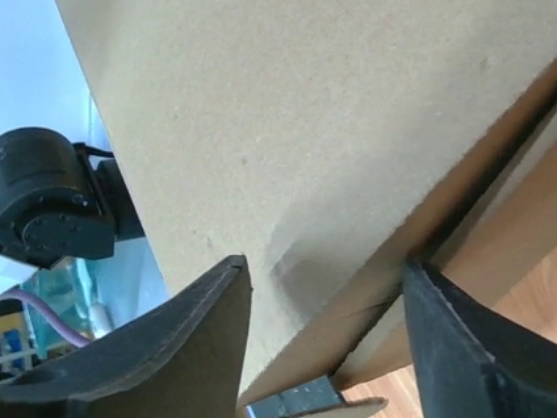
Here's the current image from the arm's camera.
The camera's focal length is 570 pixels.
**Could you check which is nearer to the camera, the spot at pixel column 4, row 170 or the spot at pixel column 197, row 47?**
spot at pixel column 197, row 47

**Which object has the greater depth, the spot at pixel column 95, row 129 or the spot at pixel column 453, row 8?**
spot at pixel column 95, row 129

**Could you check which is nearer to the camera, the spot at pixel column 394, row 287 or the spot at pixel column 536, row 279?**
spot at pixel column 394, row 287

**Straight-line distance, the spot at pixel column 4, row 170 to the spot at pixel column 204, row 74 in cm? Leave out the unit.**
25.4

**I want to know how far the spot at pixel column 204, row 74 is from the camera. Measure in cm. Leave out the unit.**
18.4

